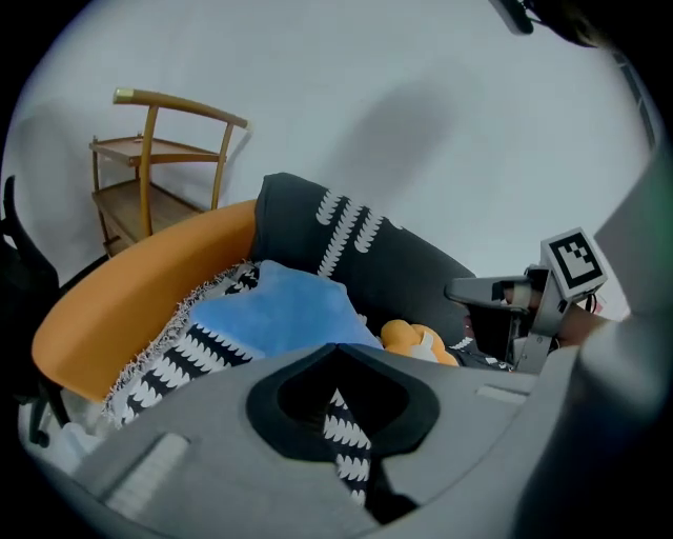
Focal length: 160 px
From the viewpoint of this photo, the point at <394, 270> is 46.1 centimeters away.
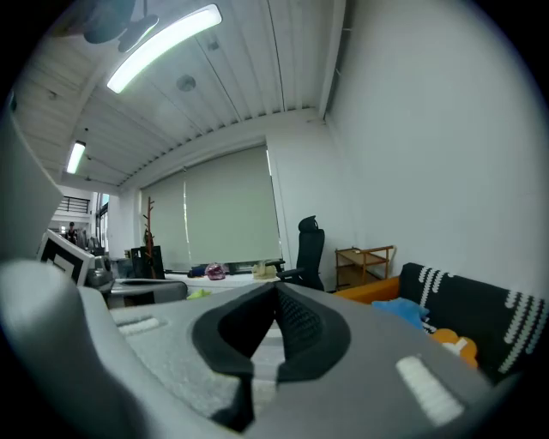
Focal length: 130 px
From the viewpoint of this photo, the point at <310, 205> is 168.7 centimeters away.
